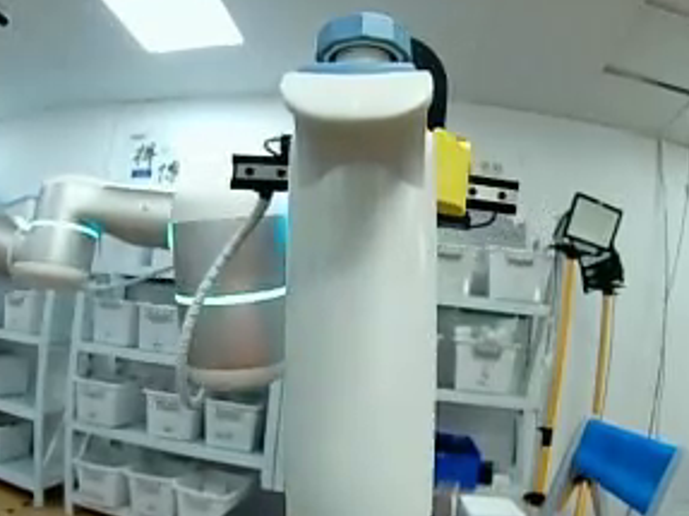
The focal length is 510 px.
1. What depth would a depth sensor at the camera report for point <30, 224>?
The camera is separated from point <30, 224> by 0.74 m.
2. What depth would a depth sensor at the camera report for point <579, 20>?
The camera is separated from point <579, 20> by 1.94 m.
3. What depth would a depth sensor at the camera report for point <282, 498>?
The camera is separated from point <282, 498> by 0.97 m.
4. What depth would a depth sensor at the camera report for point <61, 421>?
The camera is separated from point <61, 421> by 2.58 m.
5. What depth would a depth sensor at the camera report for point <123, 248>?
The camera is separated from point <123, 248> by 2.49 m.
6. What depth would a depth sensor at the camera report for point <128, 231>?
The camera is separated from point <128, 231> by 0.82 m.
